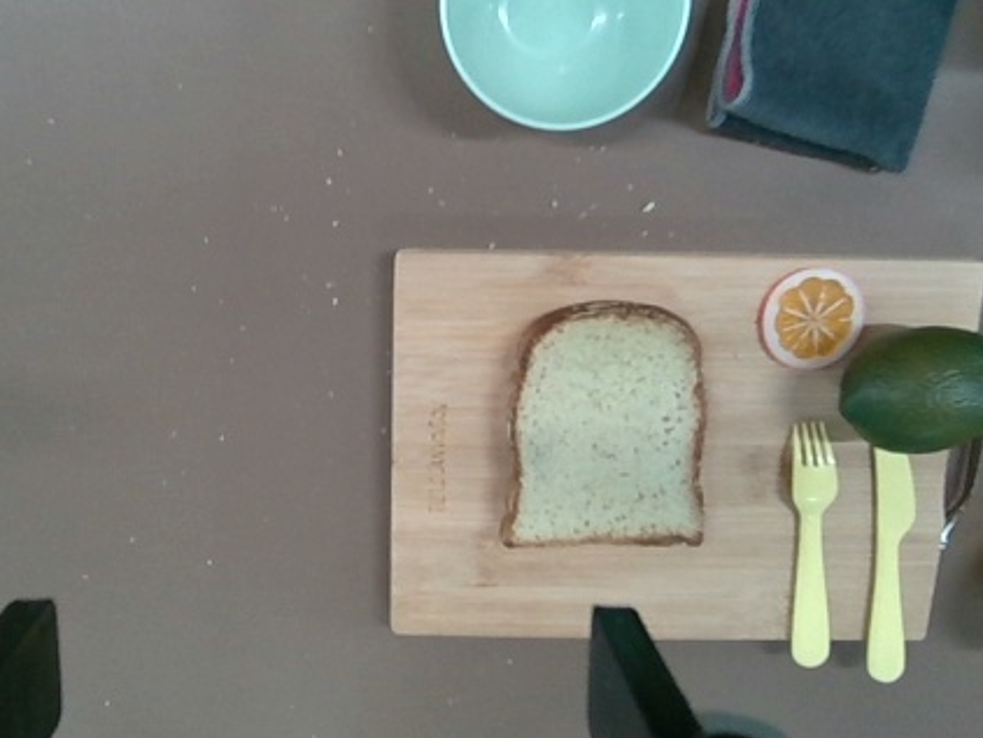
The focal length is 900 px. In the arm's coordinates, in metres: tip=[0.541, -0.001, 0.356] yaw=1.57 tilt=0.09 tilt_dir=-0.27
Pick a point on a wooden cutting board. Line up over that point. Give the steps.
Wooden cutting board: at (462, 306)
Going straight down, the gripper lands at: (382, 275)
Offset right in the picture ≈ 0.044 m
Offset up in the picture ≈ -0.015 m
Picture right, in the arm's axes = (cos(yaw), sin(yaw)) = (cos(1.57), sin(1.57)) = (0.001, 1.000)
Picture up, in the arm's axes = (-sin(yaw), cos(yaw)) = (-1.000, 0.001)
Move = offset right × picture right + offset up × picture up = 0.044 × (0.001, 1.000) + (-0.015) × (-1.000, 0.001) = (0.015, 0.044) m
Target = tip + move = (0.541, -0.001) + (0.015, 0.044) = (0.556, 0.043) m
Length of the move = √(0.015² + 0.044²) = 0.046 m
Lined up to begin with (within 0.02 m)? 0.046 ≥ 0.02, so no
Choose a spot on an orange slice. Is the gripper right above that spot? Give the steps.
Orange slice: at (814, 308)
Going straight down, the gripper lands at: (382, 275)
Offset right in the picture ≈ 0.239 m
Offset up in the picture ≈ -0.016 m
Picture right, in the arm's axes = (cos(yaw), sin(yaw)) = (cos(1.57), sin(1.57)) = (0.001, 1.000)
Picture up, in the arm's axes = (-sin(yaw), cos(yaw)) = (-1.000, 0.001)
Move = offset right × picture right + offset up × picture up = 0.239 × (0.001, 1.000) + (-0.016) × (-1.000, 0.001) = (0.016, 0.239) m
Target = tip + move = (0.541, -0.001) + (0.016, 0.239) = (0.557, 0.238) m
Length of the move = √(0.016² + 0.239²) = 0.240 m
Lined up (within 0.02 m)? 0.240 ≥ 0.02, so no
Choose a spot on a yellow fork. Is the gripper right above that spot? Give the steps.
Yellow fork: at (814, 464)
Going straight down, the gripper lands at: (382, 275)
Offset right in the picture ≈ 0.245 m
Offset up in the picture ≈ -0.107 m
Picture right, in the arm's axes = (cos(yaw), sin(yaw)) = (cos(1.57), sin(1.57)) = (0.001, 1.000)
Picture up, in the arm's axes = (-sin(yaw), cos(yaw)) = (-1.000, 0.001)
Move = offset right × picture right + offset up × picture up = 0.245 × (0.001, 1.000) + (-0.107) × (-1.000, 0.001) = (0.107, 0.245) m
Target = tip + move = (0.541, -0.001) + (0.107, 0.245) = (0.648, 0.244) m
Length of the move = √(0.107² + 0.245²) = 0.267 m
Lined up (within 0.02 m)? 0.267 ≥ 0.02, so no
